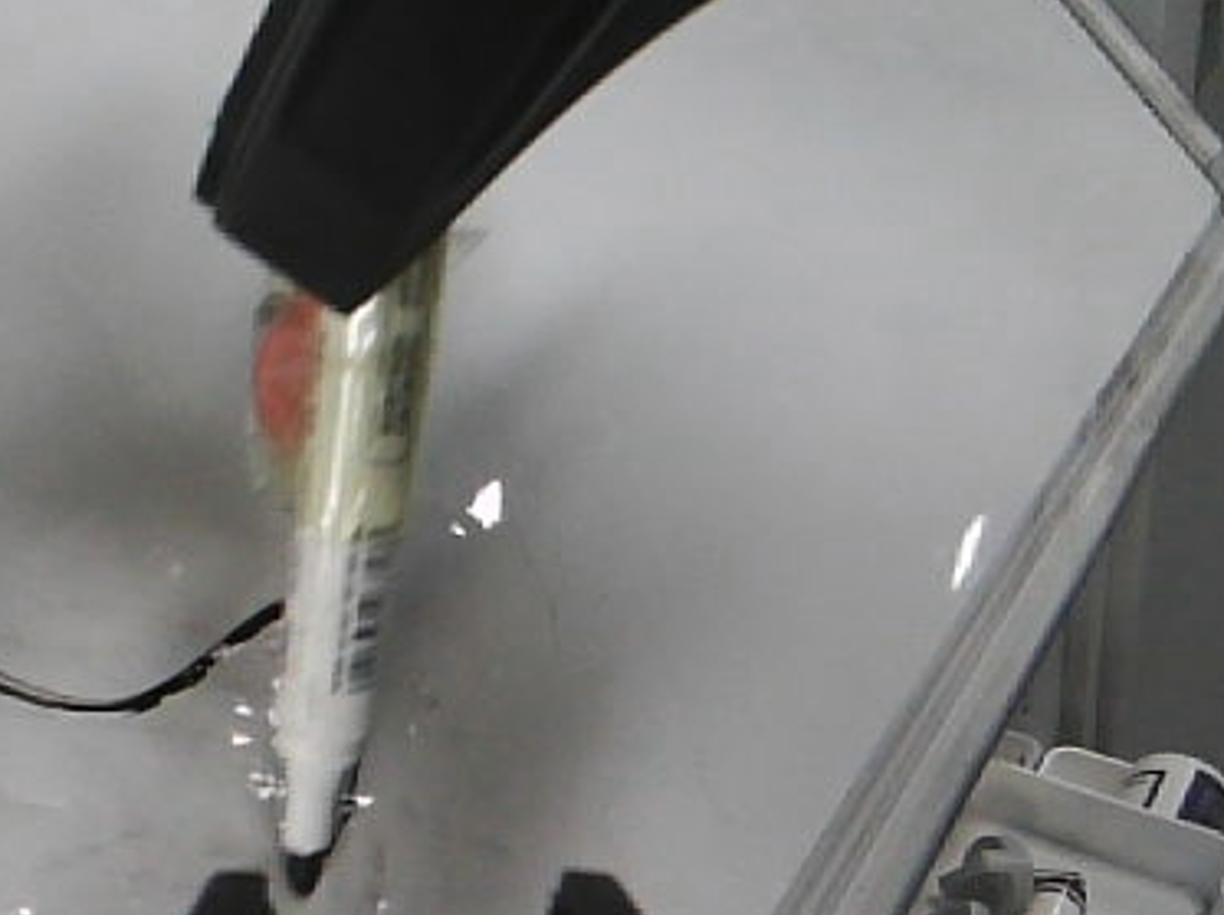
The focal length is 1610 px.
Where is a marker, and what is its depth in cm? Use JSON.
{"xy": [372, 349], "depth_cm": 20.1}
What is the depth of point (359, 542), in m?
0.21
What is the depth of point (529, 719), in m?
0.28
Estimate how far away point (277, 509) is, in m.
0.27
